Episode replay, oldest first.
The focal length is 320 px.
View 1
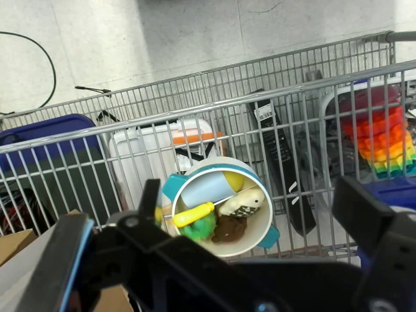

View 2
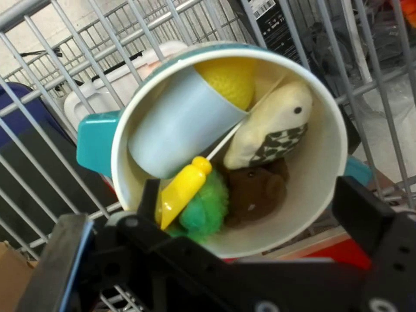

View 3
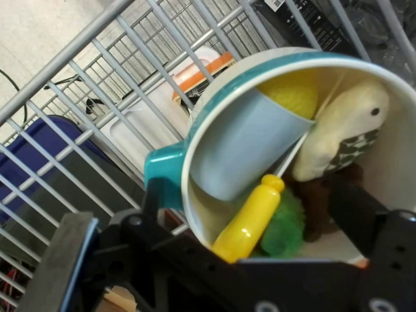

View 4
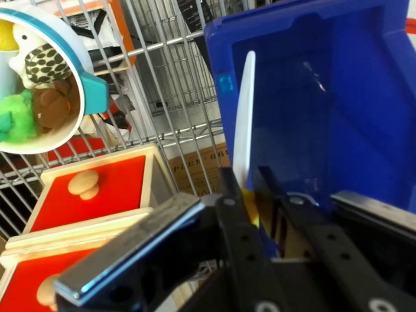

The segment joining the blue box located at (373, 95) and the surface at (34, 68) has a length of 280mm.
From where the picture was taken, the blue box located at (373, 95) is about 264mm away.
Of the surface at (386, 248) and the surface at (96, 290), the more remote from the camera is the surface at (386, 248).
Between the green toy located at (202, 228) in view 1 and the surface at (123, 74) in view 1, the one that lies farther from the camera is the surface at (123, 74) in view 1.
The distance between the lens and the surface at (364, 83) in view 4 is 270mm.
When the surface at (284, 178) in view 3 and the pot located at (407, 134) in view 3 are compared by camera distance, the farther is the surface at (284, 178) in view 3.
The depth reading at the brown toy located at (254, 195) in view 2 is 201mm.
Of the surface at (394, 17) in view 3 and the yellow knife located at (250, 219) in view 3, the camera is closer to the yellow knife located at (250, 219) in view 3.
